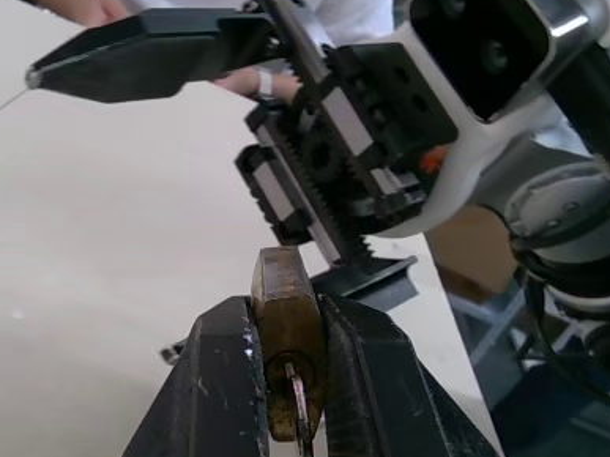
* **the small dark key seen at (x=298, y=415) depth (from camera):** 3 inches
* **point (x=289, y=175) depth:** 8 inches
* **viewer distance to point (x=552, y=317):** 13 inches
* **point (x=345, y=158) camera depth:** 7 inches
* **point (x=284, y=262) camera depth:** 4 inches
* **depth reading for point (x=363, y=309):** 4 inches
